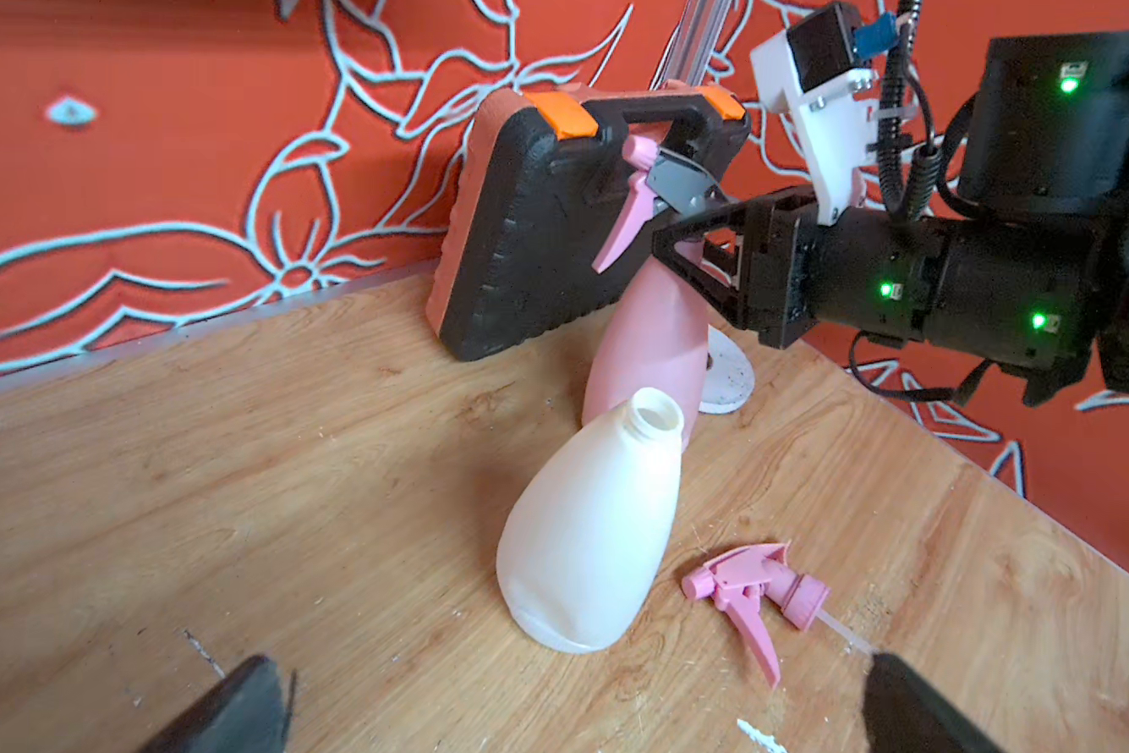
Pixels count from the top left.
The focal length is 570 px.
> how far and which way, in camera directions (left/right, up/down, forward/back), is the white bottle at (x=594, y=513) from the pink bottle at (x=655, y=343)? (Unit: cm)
4.5 to the left / 7.4 down / 12.5 back
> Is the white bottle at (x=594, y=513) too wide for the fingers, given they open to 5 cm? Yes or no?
yes
